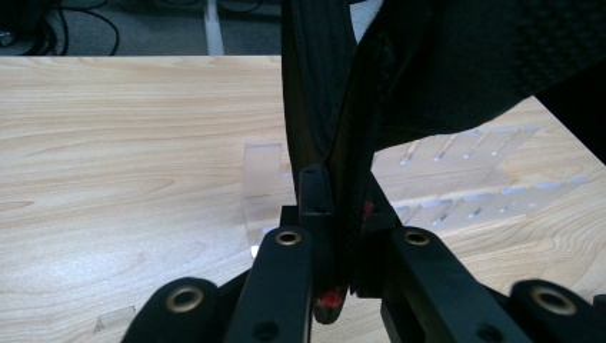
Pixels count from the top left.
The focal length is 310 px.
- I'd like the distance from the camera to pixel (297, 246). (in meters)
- 0.070 m
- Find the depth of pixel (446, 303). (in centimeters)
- 5.5 cm
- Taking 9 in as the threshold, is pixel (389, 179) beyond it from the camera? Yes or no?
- yes
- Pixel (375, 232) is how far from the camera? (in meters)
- 0.081 m
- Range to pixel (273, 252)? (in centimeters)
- 6.8 cm
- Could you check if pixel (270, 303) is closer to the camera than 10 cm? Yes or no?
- yes
